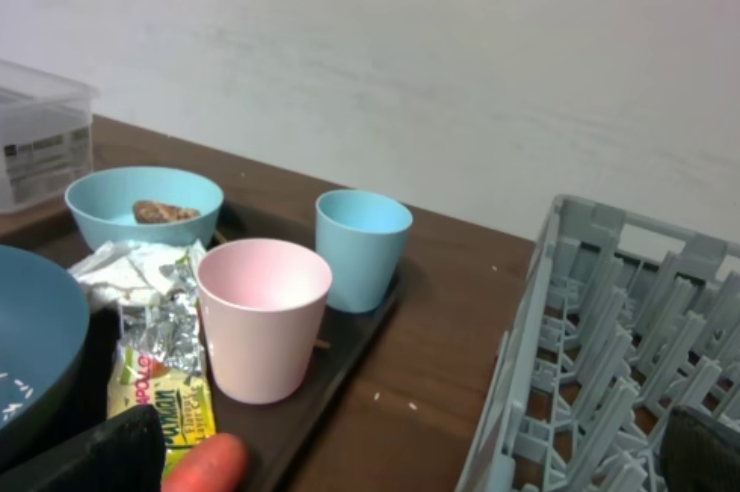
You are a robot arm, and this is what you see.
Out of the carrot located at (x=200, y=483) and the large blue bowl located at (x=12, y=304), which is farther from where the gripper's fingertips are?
The large blue bowl
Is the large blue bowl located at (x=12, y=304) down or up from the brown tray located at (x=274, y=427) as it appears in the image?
Up
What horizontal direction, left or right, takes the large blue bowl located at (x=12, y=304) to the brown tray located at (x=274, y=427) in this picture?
Right
